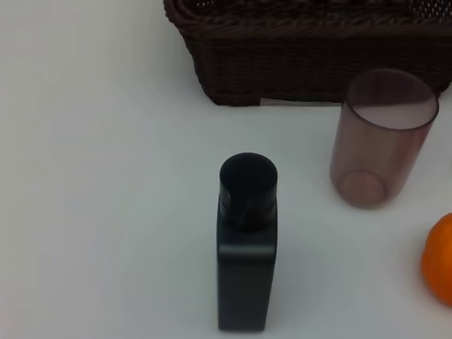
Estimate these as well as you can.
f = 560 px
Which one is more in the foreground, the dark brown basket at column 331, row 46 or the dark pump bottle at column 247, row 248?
The dark pump bottle
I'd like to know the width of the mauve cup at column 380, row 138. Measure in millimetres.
64 mm
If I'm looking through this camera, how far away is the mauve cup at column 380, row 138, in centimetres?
38.8 cm
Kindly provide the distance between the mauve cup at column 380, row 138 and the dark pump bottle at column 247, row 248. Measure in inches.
5.8 in
